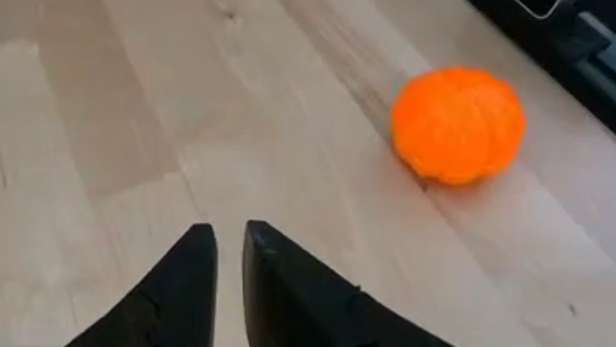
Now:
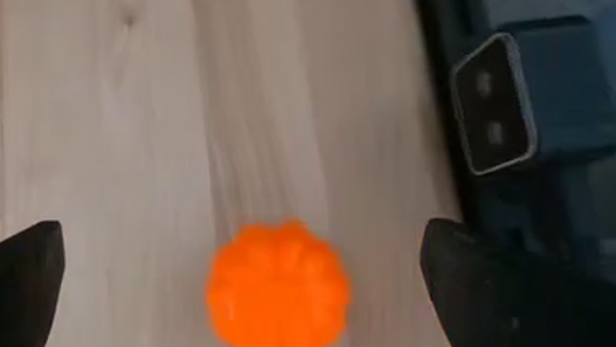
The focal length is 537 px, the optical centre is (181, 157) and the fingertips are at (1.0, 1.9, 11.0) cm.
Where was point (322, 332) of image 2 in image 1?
[516, 123]
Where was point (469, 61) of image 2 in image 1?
out of view
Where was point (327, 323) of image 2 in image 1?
[516, 113]
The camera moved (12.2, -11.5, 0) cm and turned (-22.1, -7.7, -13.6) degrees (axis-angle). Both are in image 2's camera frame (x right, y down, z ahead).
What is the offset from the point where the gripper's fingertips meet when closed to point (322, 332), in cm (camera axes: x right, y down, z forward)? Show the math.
In image 1: (516, 123)
Lens distortion: small
Without the rotation = (516, 123) rotated by (22.1, 7.7, 13.6) degrees = (684, -5)
Parallax in x = 684 − 322 = 362 px
Pixels from centre = 684 − 181 = 503 px
Depth = (focal length × move right − pixels from centre × move ahead) ÷ parallax = (537 × 12.2 − 503 × 0) ÷ 362 = (6551.4 − 0) ÷ 362 = 6551.4 ÷ 362 = 18.1 cm
Right of the camera = (x − centre x) × depth ÷ focal length = (322 − 181) × 18.1 ÷ 537 = 4.8 cm
Down from the camera = (y − centre y) × depth ÷ focal length = (332 − 157) × 18.1 ÷ 537 = 5.9 cm
From the fingertips = (right, down, depth) − fingertips = (4.8, 5.9, 18.1) − (1.0, 1.9, 11.0) = (3.8, 4.0, 7.1) cm
Between the fingers? no
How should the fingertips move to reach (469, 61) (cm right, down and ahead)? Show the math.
In image 1: out of view, so can't triangulate
Depth by eye ≈ 19.2 cm
Right of the camera = (x − centre x) × depth ÷ focal length = (469 − 181) × 19.2 ÷ 537 = 10.3 cm
Down from the camera = (y − centre y) × depth ÷ focal length = (61 − 157) × 19.2 ÷ 537 = -3.4 cm
From the fingertips = (right, down, depth) − fingertips = (10.3, -3.4, 19.2) − (1.0, 1.9, 11.0) = (9.3, -5.3, 8.2) cm
Between the fingers? no
